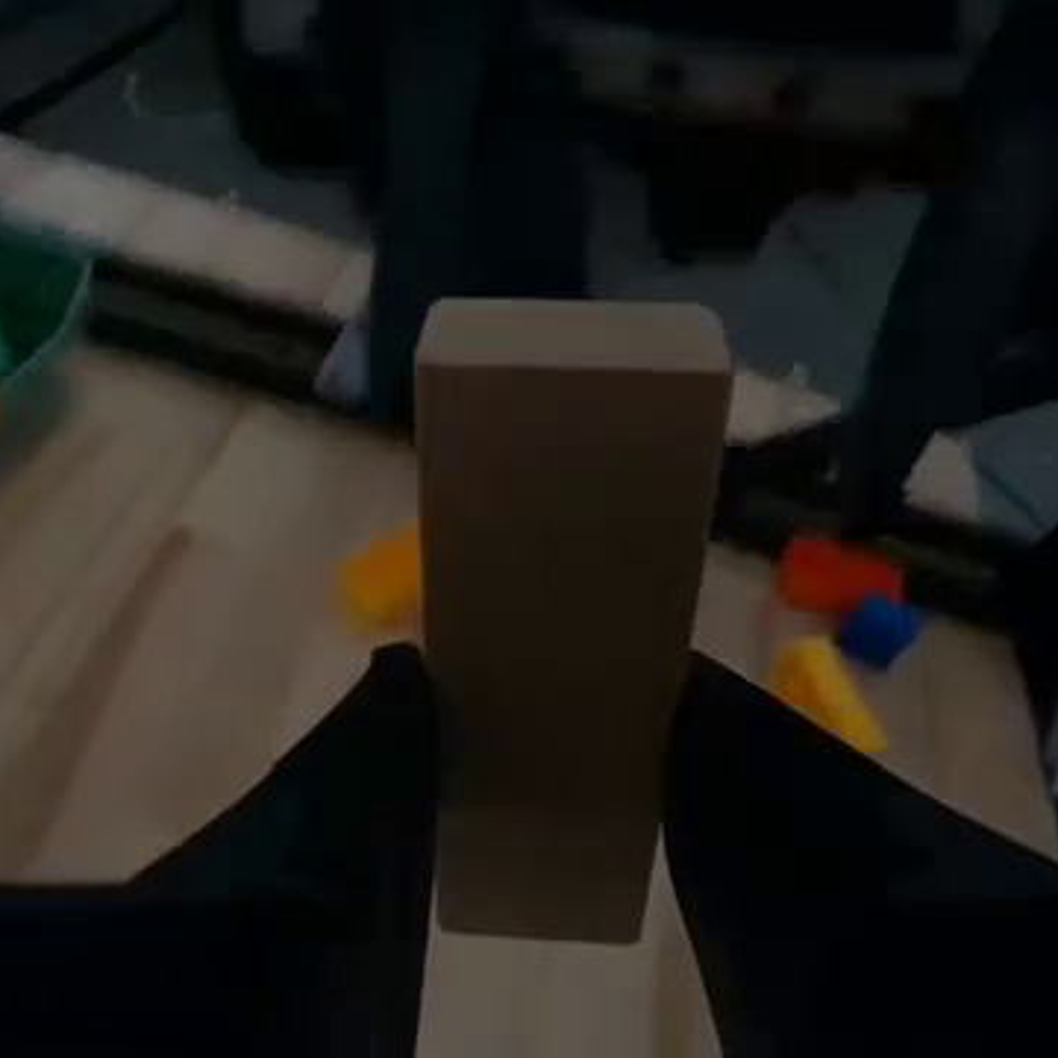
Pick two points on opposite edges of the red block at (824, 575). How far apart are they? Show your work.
Real span ≈ 7.0 cm
Edges: (781, 567), (902, 591)
Span in the image = √((902 - 781)² + (591 - 567)²) = 123 px
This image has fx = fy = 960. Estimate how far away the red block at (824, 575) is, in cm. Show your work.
Depth = focal length · real span / span in the image = 960 · 7.0 / 123 = 54.6 cm
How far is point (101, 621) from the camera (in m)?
0.441
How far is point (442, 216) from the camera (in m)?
0.125
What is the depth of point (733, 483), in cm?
55.9
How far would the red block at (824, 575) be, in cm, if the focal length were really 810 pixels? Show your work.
Depth = focal length · real span / span in the image = 810 · 7.0 / 123 = 46.1 cm
